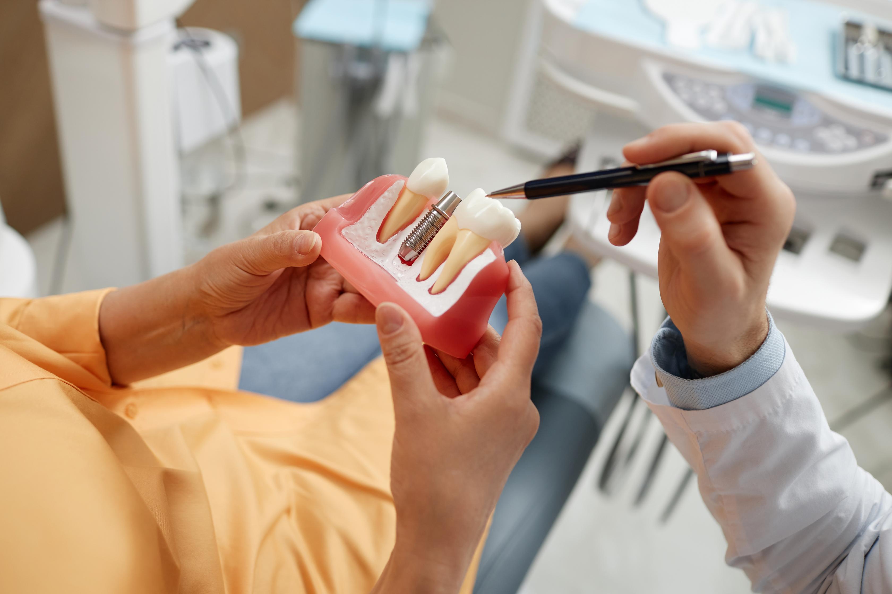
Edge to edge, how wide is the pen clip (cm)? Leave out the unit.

0.3

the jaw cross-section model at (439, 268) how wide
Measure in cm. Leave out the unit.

9.7

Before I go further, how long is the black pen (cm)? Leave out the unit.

12.4

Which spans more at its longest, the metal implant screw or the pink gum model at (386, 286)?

pink gum model

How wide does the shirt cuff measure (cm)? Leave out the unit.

6.7

